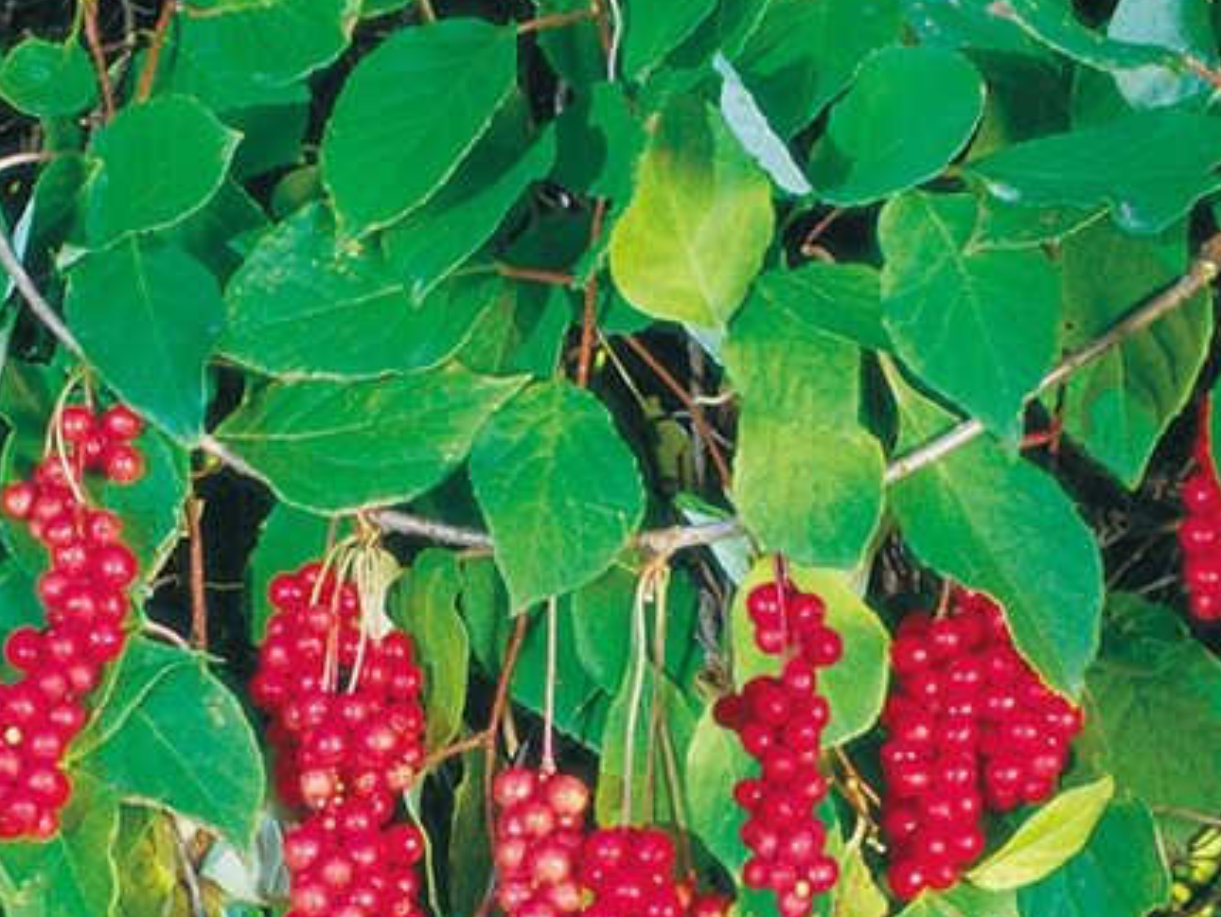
the ripe red fruit at (345, 793) camera distance - 567 mm
the green leaf at (1006, 546) observed depth - 548 mm
the ripe red fruit at (345, 793) / the green leaf at (1006, 546) distance - 122 mm
Euclidean distance point (830, 381) to point (756, 631) - 48 mm
true distance point (168, 699) to point (376, 177) - 97 mm
sensor-to-point (376, 177) distance - 530 mm
camera-to-point (756, 631) distance - 559 mm
